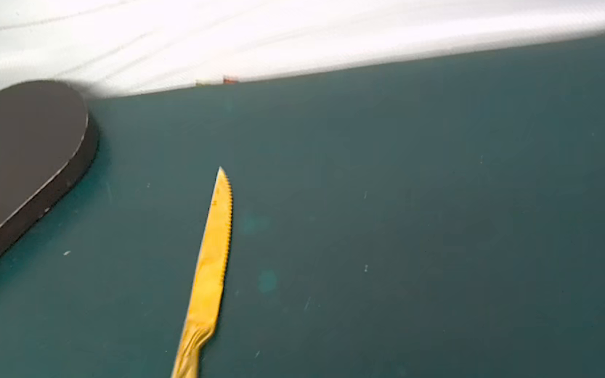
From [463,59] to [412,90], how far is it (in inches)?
2.00

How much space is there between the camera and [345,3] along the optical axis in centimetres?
40.7

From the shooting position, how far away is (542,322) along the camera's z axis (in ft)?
0.93

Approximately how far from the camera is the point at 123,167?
380 mm

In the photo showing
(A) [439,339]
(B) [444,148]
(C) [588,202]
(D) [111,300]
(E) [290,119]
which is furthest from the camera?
(E) [290,119]

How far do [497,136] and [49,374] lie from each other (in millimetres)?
338

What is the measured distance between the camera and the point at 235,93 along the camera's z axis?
420 millimetres

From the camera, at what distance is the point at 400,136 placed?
37.7 centimetres

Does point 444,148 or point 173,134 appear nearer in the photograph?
point 444,148

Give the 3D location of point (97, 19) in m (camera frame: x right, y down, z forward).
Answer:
(-0.164, -0.123, 0.398)

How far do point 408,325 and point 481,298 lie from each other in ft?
0.15

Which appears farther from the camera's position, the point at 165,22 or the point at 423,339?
the point at 165,22

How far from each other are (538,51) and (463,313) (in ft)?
0.75

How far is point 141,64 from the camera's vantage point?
16.81 inches

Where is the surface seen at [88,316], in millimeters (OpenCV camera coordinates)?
(-140, 78, 302)

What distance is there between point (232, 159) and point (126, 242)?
0.10 m

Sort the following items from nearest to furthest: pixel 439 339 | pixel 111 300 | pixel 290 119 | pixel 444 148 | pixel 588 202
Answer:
pixel 439 339, pixel 111 300, pixel 588 202, pixel 444 148, pixel 290 119

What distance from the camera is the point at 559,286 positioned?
11.67 inches

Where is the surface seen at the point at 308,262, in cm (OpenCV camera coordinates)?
(0.3, 4.6, 31.6)

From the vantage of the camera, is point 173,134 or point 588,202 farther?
point 173,134

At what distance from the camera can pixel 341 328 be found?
0.942 feet

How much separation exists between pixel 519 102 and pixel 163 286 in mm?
286

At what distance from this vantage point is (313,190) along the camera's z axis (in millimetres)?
352
